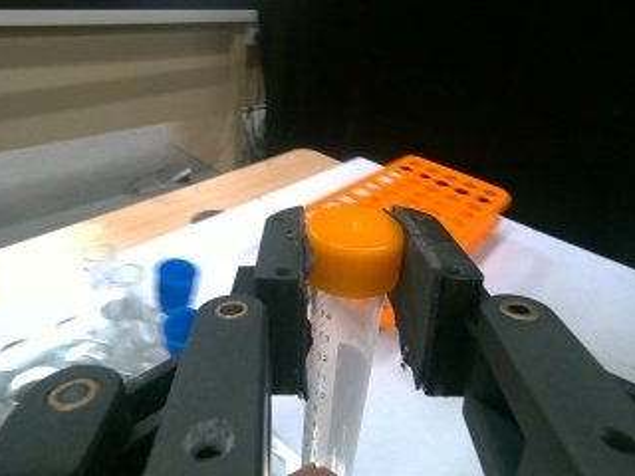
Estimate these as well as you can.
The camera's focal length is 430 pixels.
Prompt: How far off is the orange cap near column 356, row 250 from the tube near column 340, row 365?
[a] 3.9cm
[b] 2.2cm
Response: a

Prompt: Estimate the distance between the camera and the orange cap near column 356, row 250.
[a] 9.6cm
[b] 20.6cm
Response: a

Prompt: What distance separates the surface at column 501, row 369 from the surface at column 286, row 62?
[a] 245.5cm
[b] 82.3cm
[c] 142.2cm
Response: c

